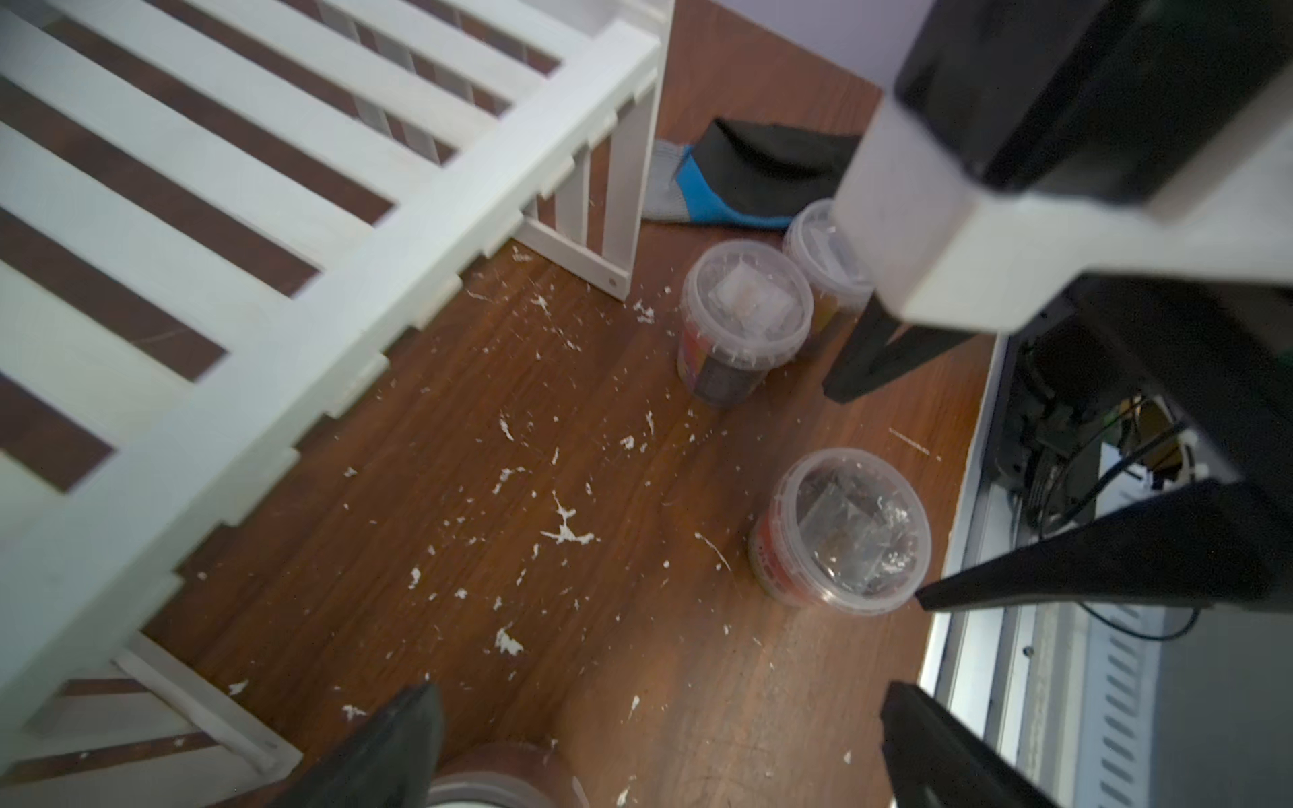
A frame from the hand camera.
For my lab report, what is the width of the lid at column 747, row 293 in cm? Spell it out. seven centimetres
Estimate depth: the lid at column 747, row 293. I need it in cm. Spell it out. twenty-five centimetres
